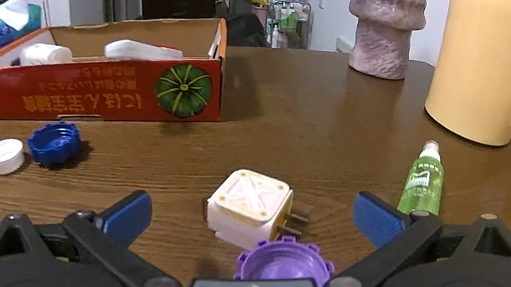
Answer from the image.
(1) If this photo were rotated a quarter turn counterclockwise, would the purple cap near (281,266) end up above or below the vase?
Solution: below
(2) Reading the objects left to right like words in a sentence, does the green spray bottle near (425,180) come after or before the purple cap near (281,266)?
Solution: after
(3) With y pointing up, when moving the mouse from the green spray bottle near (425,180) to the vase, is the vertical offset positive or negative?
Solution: positive
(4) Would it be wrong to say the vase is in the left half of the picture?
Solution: yes
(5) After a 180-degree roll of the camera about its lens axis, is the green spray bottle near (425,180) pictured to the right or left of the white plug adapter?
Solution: left
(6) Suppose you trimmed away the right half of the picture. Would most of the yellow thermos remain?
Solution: no
